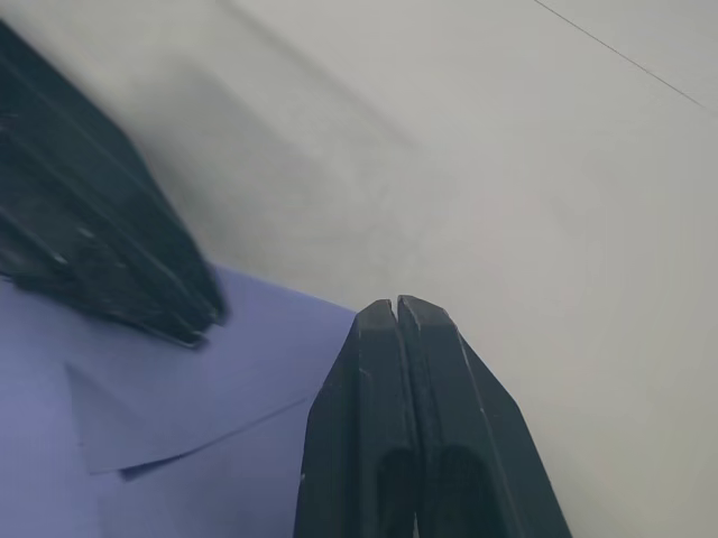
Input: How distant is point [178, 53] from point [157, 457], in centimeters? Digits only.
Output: 13.1
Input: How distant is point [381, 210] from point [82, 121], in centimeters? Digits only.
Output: 8.0
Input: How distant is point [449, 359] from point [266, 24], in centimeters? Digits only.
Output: 15.4
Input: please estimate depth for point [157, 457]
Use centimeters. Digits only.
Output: 8.6
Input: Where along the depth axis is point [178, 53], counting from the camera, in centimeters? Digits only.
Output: 15.0
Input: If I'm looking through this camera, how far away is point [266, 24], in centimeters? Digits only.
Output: 16.7
